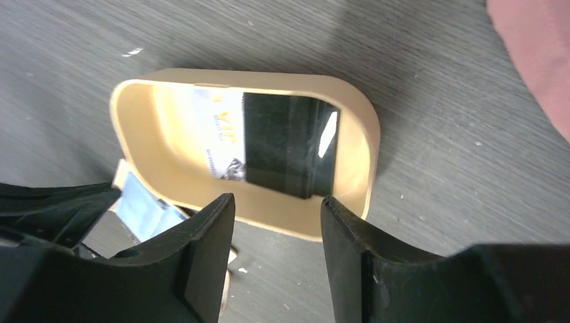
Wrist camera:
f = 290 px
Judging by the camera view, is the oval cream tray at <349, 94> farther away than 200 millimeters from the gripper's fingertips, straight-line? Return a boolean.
False

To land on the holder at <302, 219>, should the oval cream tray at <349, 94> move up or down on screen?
Down.

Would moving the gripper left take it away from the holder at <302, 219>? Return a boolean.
True

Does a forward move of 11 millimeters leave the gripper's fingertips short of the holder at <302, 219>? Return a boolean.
True

